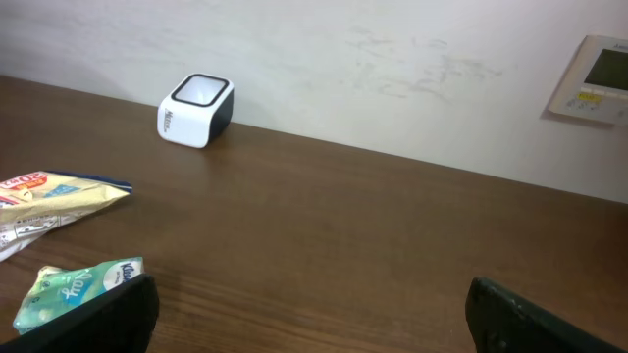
1. How far forward is the yellow packet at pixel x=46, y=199, measured from the fingertips along where the gripper points?
A: 183 mm
B: 356 mm
C: 694 mm
D: 1351 mm
A
2. How far do I shift left or right to line up with the yellow packet?
A: 247 mm to the right
B: 247 mm to the left
B
